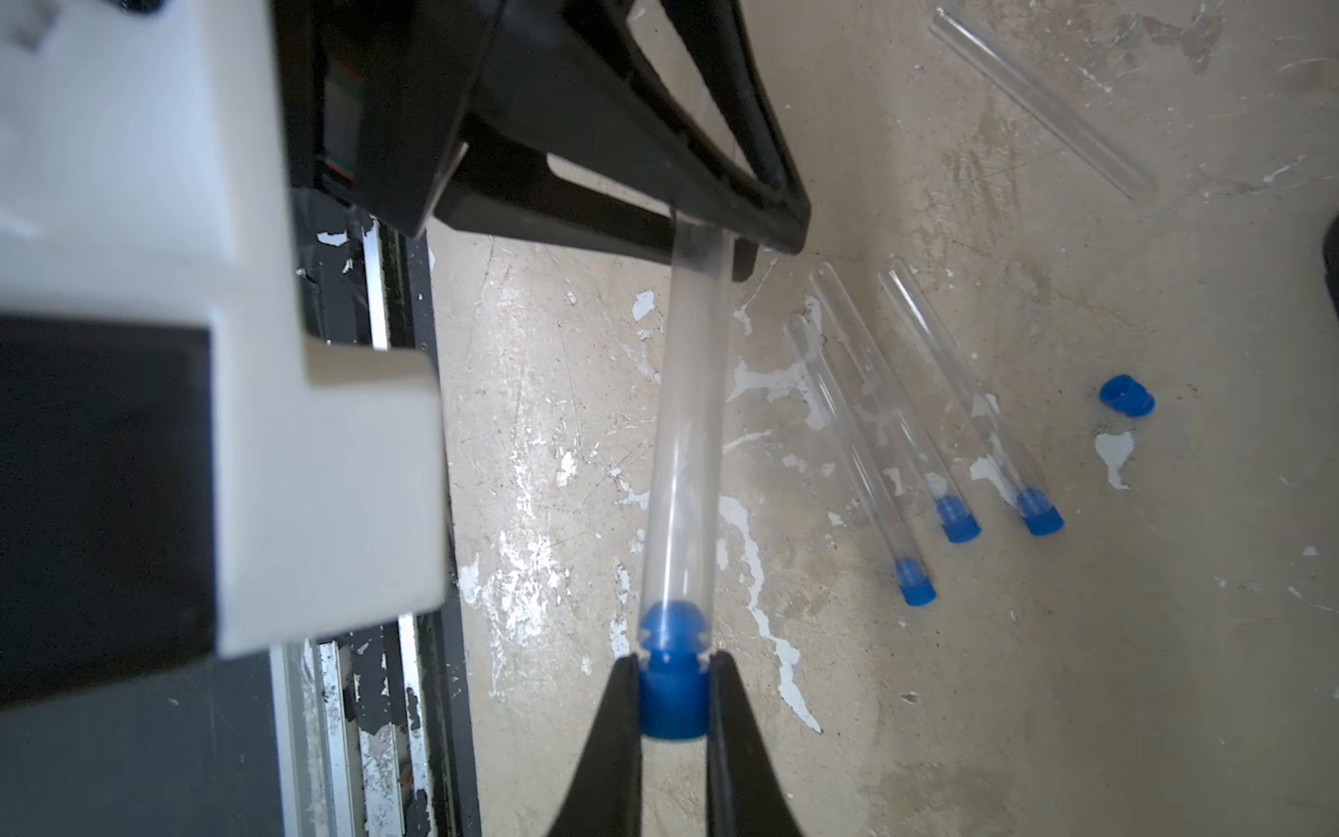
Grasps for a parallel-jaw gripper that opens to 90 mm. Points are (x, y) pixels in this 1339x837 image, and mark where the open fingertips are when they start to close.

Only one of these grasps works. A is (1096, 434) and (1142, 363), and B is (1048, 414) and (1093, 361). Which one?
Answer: A

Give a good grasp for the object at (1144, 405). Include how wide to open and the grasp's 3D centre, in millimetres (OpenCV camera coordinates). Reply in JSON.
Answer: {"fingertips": [[1096, 426], [1142, 374]], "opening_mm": 37, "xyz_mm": [248, -8, 257]}

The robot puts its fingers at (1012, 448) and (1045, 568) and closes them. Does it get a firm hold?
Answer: Yes

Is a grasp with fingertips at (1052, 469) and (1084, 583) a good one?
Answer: No

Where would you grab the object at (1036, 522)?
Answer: [[997, 521], [1060, 495]]

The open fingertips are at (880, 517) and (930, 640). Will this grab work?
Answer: Yes

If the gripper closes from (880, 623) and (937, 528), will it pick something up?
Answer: No

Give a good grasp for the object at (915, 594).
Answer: [[876, 587], [941, 568]]

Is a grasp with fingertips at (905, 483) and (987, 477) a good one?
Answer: No

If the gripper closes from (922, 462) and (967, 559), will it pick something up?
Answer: Yes

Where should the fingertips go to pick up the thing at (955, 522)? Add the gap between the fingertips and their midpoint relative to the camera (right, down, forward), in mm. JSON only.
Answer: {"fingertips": [[915, 516], [983, 499]], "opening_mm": 38, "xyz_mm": [156, 47, 260]}

